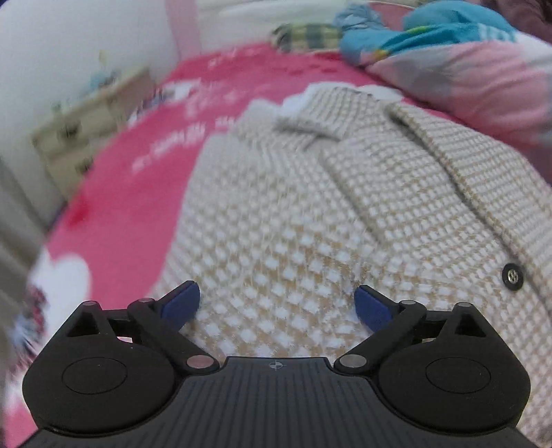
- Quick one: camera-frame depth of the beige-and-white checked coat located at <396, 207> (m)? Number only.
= 0.221
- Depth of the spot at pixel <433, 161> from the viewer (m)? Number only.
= 0.257
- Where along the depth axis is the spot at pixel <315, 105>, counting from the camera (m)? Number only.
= 0.343
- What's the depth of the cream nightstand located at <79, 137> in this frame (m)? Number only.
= 0.729
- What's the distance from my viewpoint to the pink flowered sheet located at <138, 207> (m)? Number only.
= 0.273
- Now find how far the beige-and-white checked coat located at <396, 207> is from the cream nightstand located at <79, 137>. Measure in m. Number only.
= 1.077
